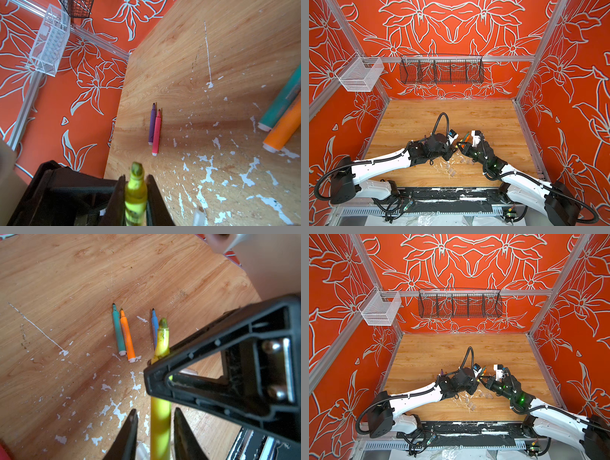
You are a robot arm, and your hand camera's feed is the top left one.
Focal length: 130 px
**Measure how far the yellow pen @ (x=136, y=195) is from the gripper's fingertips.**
around 2.3 cm

